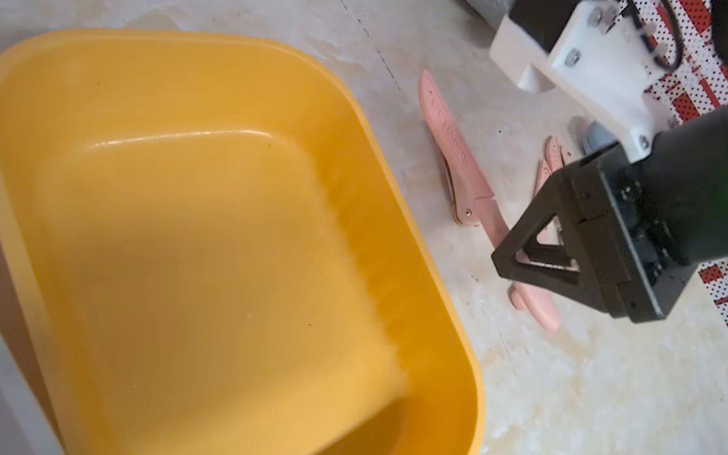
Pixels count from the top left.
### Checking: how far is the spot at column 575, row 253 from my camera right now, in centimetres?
18.3 centimetres

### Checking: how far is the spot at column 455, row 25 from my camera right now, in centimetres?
46.3 centimetres

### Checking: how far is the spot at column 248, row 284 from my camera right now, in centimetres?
26.6 centimetres

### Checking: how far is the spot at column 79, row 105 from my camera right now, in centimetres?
24.4 centimetres

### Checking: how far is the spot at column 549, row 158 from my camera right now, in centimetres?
43.4 centimetres

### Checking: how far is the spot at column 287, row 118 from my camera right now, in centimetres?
30.3 centimetres

